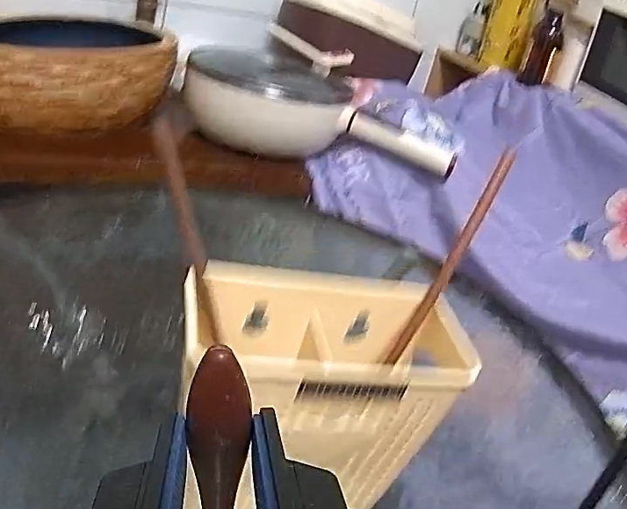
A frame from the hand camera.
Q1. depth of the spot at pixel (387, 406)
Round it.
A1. roughly 25 cm

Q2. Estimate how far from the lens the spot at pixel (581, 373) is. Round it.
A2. roughly 75 cm

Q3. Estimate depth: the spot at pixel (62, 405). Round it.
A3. roughly 35 cm

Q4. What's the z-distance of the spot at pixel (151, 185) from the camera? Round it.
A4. roughly 69 cm

